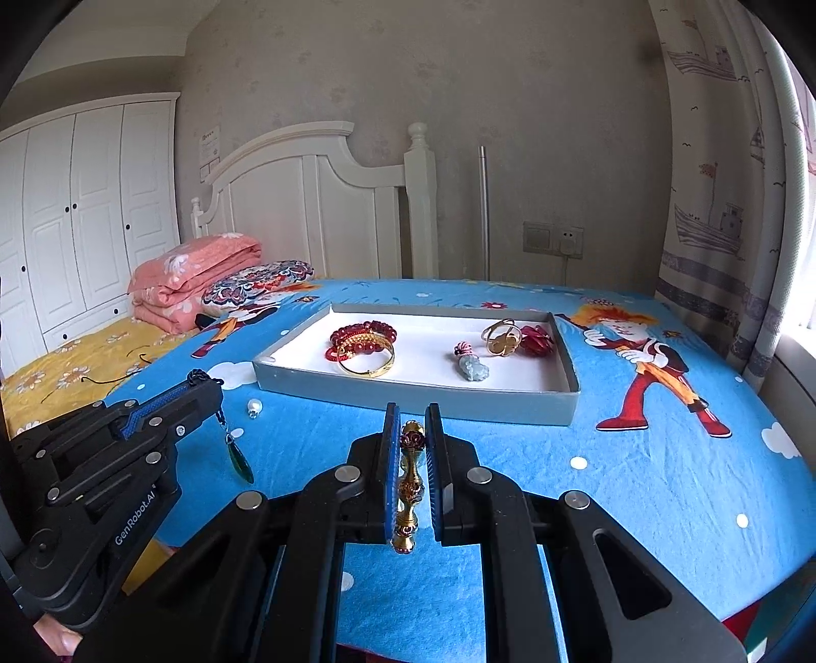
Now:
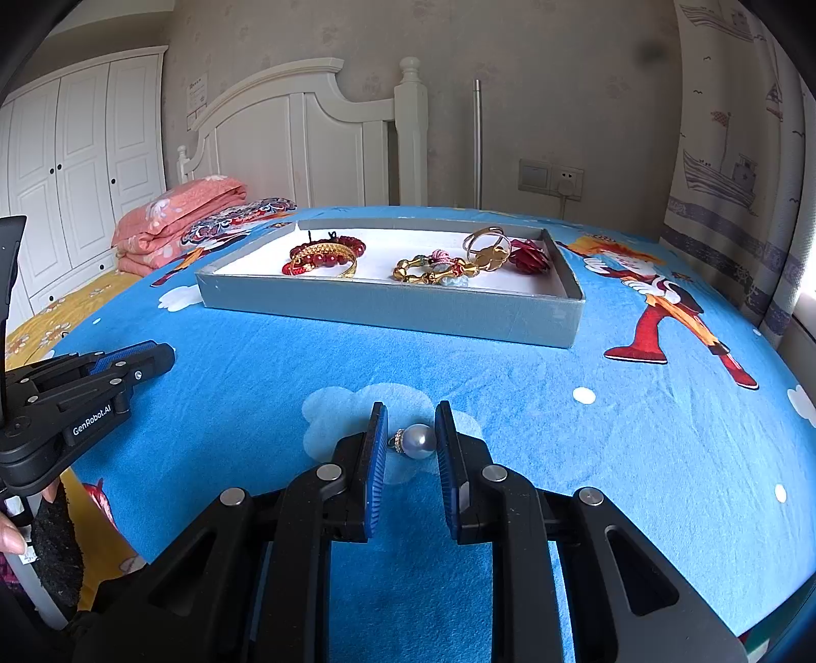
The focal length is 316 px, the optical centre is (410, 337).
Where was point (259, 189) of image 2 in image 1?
[274, 248]
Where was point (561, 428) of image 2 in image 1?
[561, 488]
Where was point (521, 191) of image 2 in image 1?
[526, 253]
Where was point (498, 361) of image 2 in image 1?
[515, 441]
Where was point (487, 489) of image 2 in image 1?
on the gripper
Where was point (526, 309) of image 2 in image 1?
[536, 399]
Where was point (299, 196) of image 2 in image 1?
[314, 257]
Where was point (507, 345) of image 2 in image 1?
[521, 426]
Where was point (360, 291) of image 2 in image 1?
[408, 390]
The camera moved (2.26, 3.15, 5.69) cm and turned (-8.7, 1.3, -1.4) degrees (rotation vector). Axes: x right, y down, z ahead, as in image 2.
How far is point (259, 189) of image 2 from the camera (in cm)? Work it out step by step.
Match in image 1: (274, 248)
Lens distortion: too large to triangulate
Depth by eye ≈ 110.6 cm
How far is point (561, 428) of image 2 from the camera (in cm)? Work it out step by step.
Match in image 1: (561, 488)
Lens distortion: too large to triangulate
Depth by eye ≈ 12.6 cm
